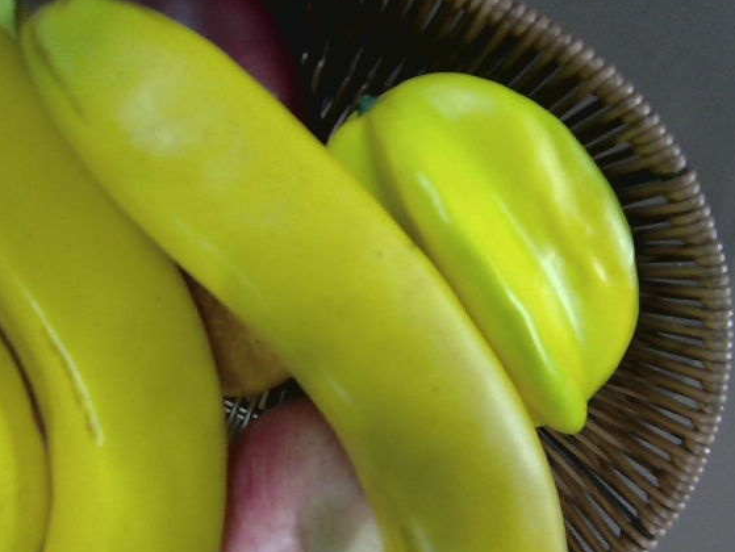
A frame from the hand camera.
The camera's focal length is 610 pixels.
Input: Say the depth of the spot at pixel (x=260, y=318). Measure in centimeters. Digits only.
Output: 11.6
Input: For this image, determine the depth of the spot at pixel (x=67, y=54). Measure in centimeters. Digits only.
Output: 10.2
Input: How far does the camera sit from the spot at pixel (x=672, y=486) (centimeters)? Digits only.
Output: 17.6
